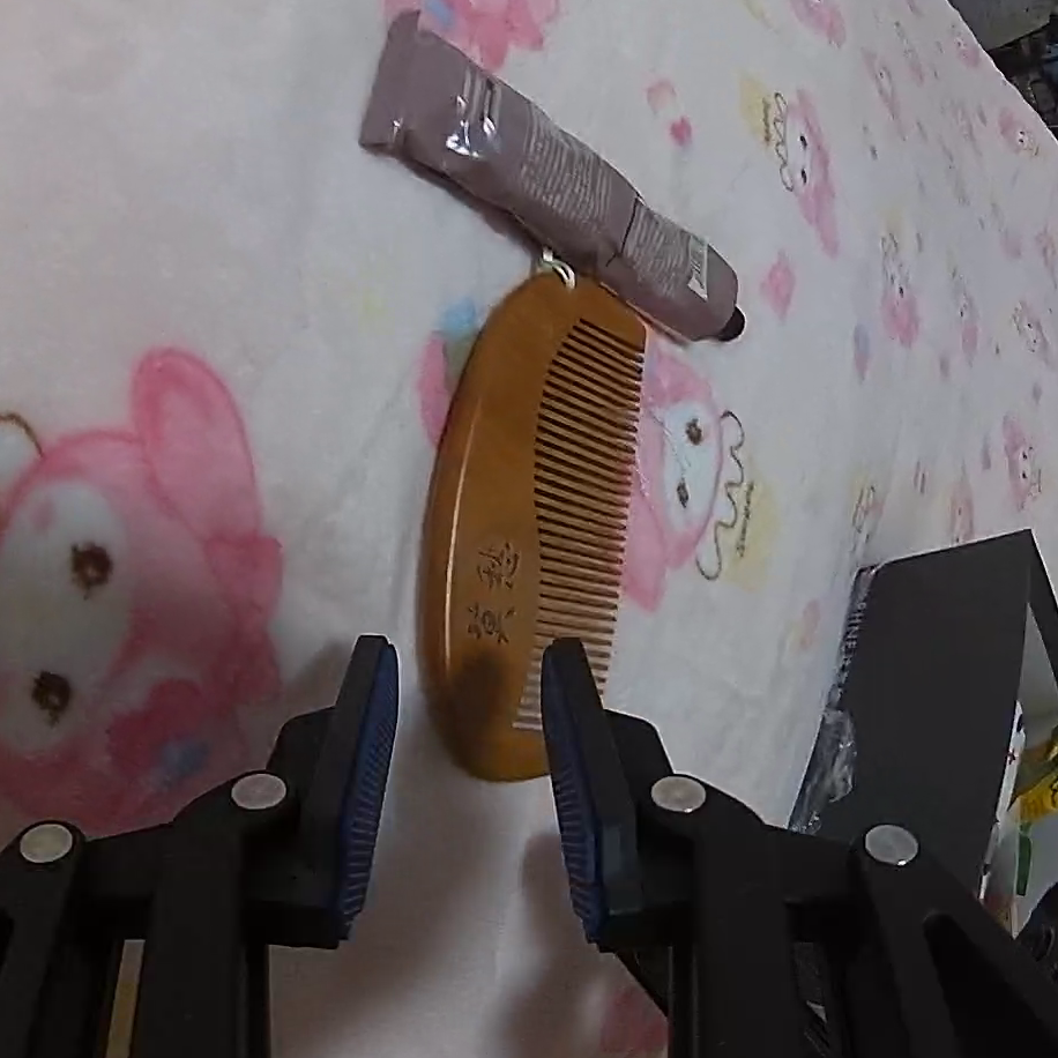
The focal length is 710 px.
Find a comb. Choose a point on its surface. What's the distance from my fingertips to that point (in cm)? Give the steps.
Where the fingertips would meet: pixel (461, 663), depth ~ 13.1 cm
Comb: pixel (536, 457), depth ~ 14.3 cm
Forward = object depth - fingertip depth = 14.3 - 13.1 = 1.2 cm
Right of the fingertips ~ 1.5 cm
Down from the fingertips ~ -3.9 cm
Total distance = sqrt(forward**2 + right**2 + down**2) = sqrt(1.2**2 + 1.5**2 + (-3.9)**2) = 4.3 cm
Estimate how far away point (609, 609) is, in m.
0.155
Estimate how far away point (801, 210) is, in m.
0.260
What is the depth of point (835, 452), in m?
0.263
